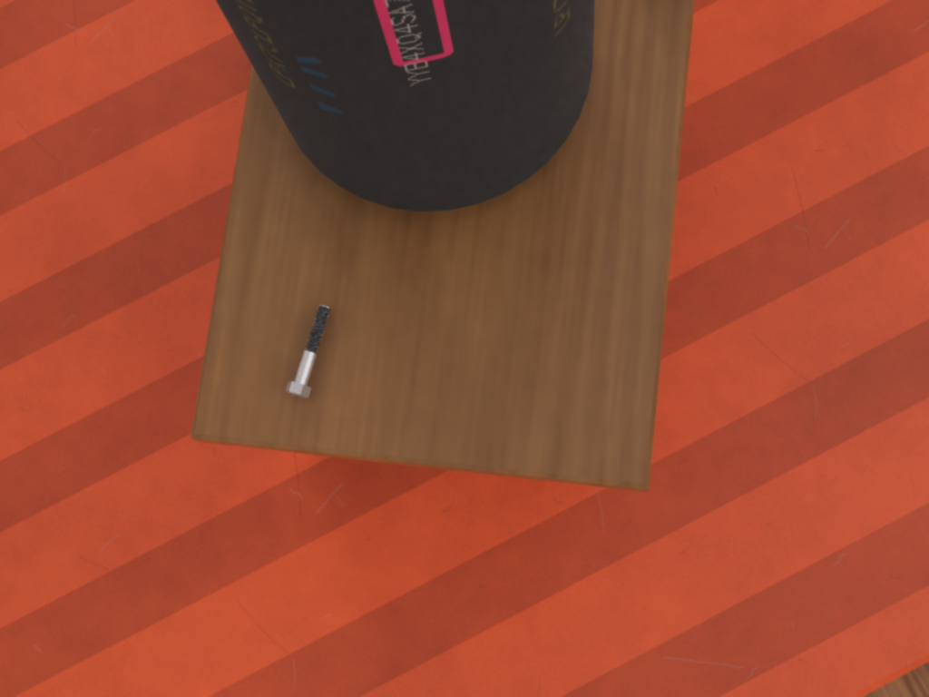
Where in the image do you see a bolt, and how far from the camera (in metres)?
(309, 355), 0.293 metres

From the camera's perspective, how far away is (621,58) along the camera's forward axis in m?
0.305

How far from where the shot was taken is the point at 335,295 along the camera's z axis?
0.299 m

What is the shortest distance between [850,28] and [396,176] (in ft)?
0.660

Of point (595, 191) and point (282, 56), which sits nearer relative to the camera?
point (282, 56)

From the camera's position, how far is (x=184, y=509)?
15.59 inches

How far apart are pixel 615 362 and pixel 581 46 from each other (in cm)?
6.9

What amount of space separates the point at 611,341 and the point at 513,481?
10.8cm

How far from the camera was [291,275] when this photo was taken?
301 millimetres

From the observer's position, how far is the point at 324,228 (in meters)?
0.303

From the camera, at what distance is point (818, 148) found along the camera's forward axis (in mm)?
404

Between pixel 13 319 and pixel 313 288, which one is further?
pixel 13 319

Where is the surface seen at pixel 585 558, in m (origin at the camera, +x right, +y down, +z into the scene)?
(0.035, 0.060, 0.383)

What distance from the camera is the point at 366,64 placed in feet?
0.720

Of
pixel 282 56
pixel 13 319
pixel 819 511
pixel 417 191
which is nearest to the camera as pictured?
pixel 282 56

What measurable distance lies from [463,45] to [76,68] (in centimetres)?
24.8

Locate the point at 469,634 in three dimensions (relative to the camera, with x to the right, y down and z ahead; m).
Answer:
(0.001, 0.082, 0.382)

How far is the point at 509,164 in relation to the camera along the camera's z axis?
28.0 cm
